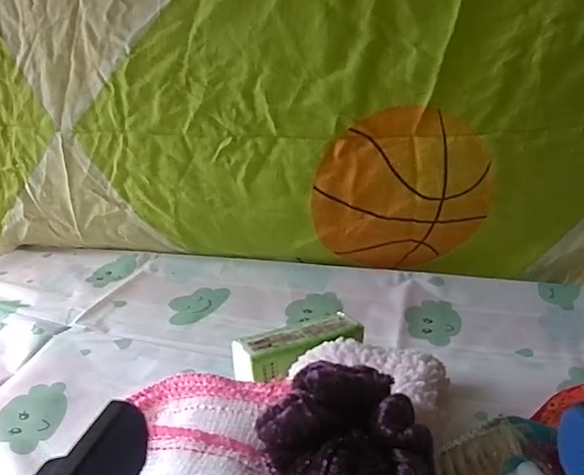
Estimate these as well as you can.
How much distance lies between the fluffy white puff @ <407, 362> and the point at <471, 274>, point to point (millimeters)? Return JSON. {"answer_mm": 244}
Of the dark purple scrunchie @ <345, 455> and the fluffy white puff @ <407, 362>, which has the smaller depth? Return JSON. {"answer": "dark purple scrunchie"}
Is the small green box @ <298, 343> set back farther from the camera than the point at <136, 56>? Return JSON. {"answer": false}
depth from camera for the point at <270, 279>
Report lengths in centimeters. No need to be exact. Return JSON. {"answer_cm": 44}
